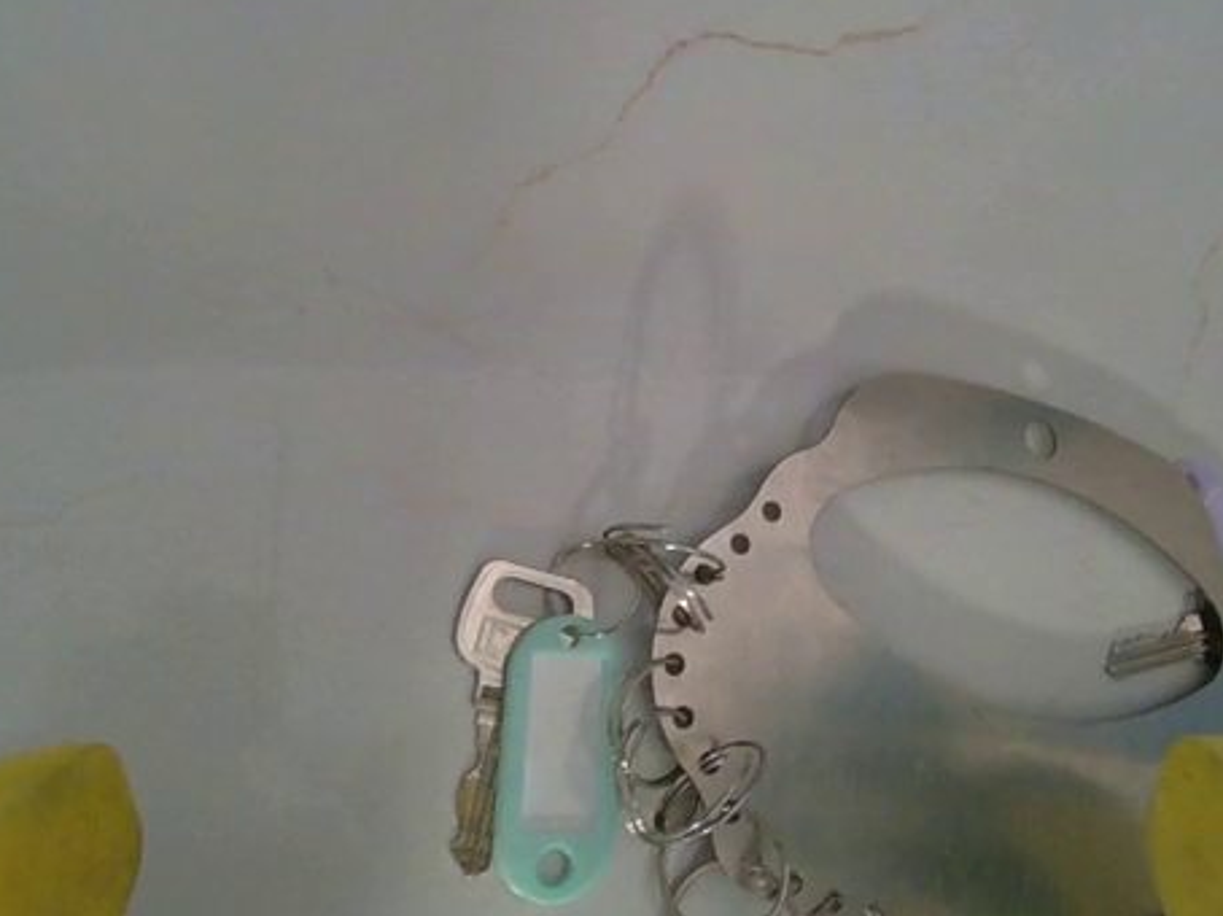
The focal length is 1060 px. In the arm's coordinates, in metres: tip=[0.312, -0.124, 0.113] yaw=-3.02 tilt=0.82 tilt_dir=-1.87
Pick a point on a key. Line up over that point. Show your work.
Key: pixel (488, 629)
Going straight down, the gripper lands at: (412, 754)
Offset right in the picture ≈ 0.013 m
Offset up in the picture ≈ 0.022 m
Picture right, in the arm's axes = (cos(yaw), sin(yaw)) = (cos(-3.02), sin(-3.02)) = (-0.993, -0.121)
Picture up, in the arm's axes = (-sin(yaw), cos(yaw)) = (0.121, -0.993)
Move = offset right · picture right + offset up · picture up = 0.013 · (-0.993, -0.121) + 0.022 · (0.121, -0.993) = (-0.010, -0.023) m
Target = tip + move = (0.312, -0.124) + (-0.010, -0.023) = (0.302, -0.147) m
Length of the move = √((-0.010)² + (-0.023)²) = 0.025 m
Already lined up (within 0.02 m)? 0.025 ≥ 0.02, so no
